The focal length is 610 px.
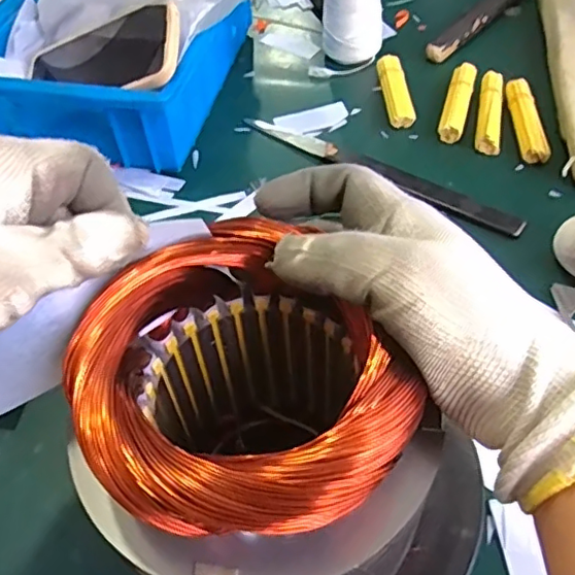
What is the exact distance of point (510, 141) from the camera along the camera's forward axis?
534mm

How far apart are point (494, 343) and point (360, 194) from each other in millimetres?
86

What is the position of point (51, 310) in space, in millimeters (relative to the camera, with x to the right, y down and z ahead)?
(-93, 9, 242)

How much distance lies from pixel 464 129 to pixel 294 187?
335 mm

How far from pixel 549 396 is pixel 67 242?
174mm

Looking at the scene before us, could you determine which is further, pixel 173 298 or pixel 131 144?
pixel 131 144

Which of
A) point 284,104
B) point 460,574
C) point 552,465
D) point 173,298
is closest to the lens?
point 552,465

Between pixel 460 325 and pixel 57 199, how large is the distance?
15.4cm

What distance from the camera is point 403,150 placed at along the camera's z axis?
551 mm

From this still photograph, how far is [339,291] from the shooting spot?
21.8 cm

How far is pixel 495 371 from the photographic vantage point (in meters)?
0.198

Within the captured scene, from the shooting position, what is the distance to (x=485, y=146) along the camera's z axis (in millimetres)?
530

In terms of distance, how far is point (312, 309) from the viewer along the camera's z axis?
27.2cm

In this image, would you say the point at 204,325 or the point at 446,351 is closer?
the point at 446,351

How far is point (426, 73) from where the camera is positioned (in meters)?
0.628

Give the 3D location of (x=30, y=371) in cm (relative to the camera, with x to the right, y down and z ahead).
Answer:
(-10.2, 3.3, 24.3)

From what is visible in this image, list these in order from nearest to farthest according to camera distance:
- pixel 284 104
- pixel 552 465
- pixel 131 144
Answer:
pixel 552 465, pixel 131 144, pixel 284 104

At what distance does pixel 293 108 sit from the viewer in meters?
0.601

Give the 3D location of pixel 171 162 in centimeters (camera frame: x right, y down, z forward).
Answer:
(-10.3, -11.1, 54.4)

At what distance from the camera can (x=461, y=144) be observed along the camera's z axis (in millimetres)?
544

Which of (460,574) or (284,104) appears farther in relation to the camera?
(284,104)

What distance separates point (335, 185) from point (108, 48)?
36.0cm

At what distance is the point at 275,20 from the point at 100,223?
565 mm
